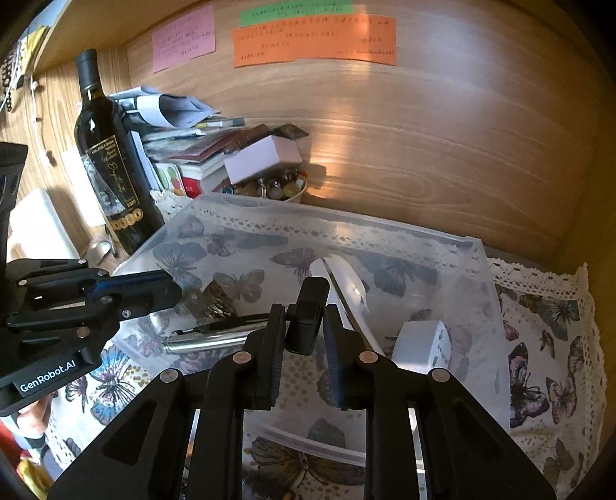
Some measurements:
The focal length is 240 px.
- Find the silver pen-like cylinder. Give the pixel, then the depth in millimeters.
= <208, 342>, 163 millimeters
- Depth estimate for the dark wine bottle, please. Give it in millimeters. Digits only.
= 185
- At which pixel can you see a white block, and how far away, in millimeters?
= <423, 342>, 125 millimeters
- Pixel <389, 126> is how far from the camera? Give it in millimeters. Digits only.
= 235
- If I'm looking through this camera, how far away is pixel <457, 303>? Give it in millimeters. Digits only.
= 191
- Give a pixel on a dark patterned clip, and its distance along the optical axis in millimeters.
= <216, 298>, 186 millimeters
